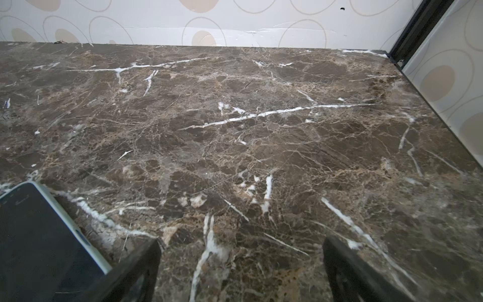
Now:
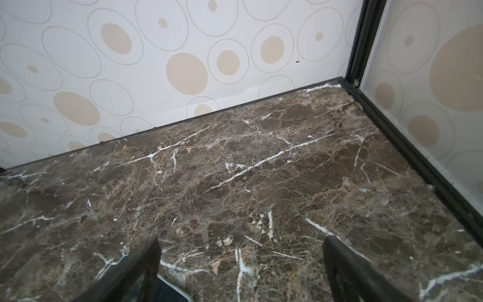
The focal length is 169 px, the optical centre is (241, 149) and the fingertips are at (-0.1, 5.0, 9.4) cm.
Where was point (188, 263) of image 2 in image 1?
[125, 219]
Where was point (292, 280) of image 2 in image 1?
[287, 284]
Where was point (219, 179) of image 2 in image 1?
[205, 119]
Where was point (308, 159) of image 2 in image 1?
[335, 125]
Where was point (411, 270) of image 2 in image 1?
out of view
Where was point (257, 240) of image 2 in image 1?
[243, 211]
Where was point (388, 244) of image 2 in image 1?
[446, 265]
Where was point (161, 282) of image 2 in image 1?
[72, 235]
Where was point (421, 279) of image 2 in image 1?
out of view
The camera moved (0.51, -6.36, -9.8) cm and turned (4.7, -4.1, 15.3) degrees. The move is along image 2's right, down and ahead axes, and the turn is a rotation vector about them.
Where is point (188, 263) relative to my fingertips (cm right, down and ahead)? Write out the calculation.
Same point in image 1: (125, 219)
Lens distortion: small
Without the rotation = (125, 219) rotated by (-4.7, 4.1, -15.3) degrees = (161, 260)
Disparity in x = 161 - 188 = -27 px
Pixels from centre = 161 - 241 = -80 px
Depth = (focal length * move right - pixels from centre * move ahead) / disparity = (169 * 0.51 - (-80) * (-9.8)) / (-27) = (86.19 - 784) / (-27) = -697.81 / (-27) = 25.8 cm
Right of the camera ~ -8.2 cm
Down from the camera ~ 16.3 cm
From the fingertips = (right, down, depth) - fingertips = (-8.2, 16.3, 25.8) - (-0.1, 5.0, 9.4) = (-8.1, 11.3, 16.4) cm
Between the fingers? no
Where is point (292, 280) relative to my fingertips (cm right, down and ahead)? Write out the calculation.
Same point in image 1: (287, 284)
Lens distortion: small
Without the rotation = (287, 284) rotated by (-4.7, 4.1, -15.3) degrees = (344, 292)
Disparity in x = 344 - 292 = 52 px
Pixels from centre = 344 - 241 = 103 px
Depth = (focal length * move right - pixels from centre * move ahead) / disparity = (169 * 0.51 - 103 * (-9.8)) / 52 = (86.19 - (-1009.4)) / 52 = 1095.59 / 52 = 21.1 cm
Right of the camera ~ 6.4 cm
Down from the camera ~ 15.3 cm
From the fingertips = (right, down, depth) - fingertips = (6.4, 15.3, 21.1) - (-0.1, 5.0, 9.4) = (6.5, 10.3, 11.7) cm
Between the fingers? no
